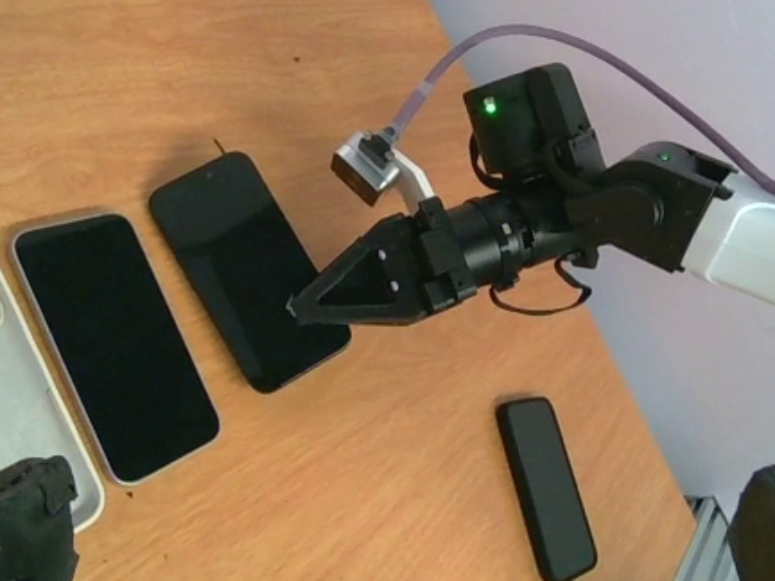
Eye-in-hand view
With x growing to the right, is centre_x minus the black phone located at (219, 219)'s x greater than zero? Yes
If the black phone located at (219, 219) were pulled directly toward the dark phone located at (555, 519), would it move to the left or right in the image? Right
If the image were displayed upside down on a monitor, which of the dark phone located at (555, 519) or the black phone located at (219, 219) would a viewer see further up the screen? The dark phone
